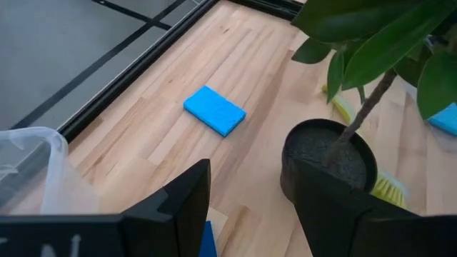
To end up at the blue sponge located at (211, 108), should the yellow-green dish brush located at (389, 191) be nudged left or right?
Answer: left
To put the blue brush located at (208, 245) where the yellow-green dish brush located at (389, 191) is, should it go right or left in the photo?
Answer: right
To put the blue sponge at the blue brush located at (208, 245), which way in the frame must it move? Answer with up or down.
Answer: down
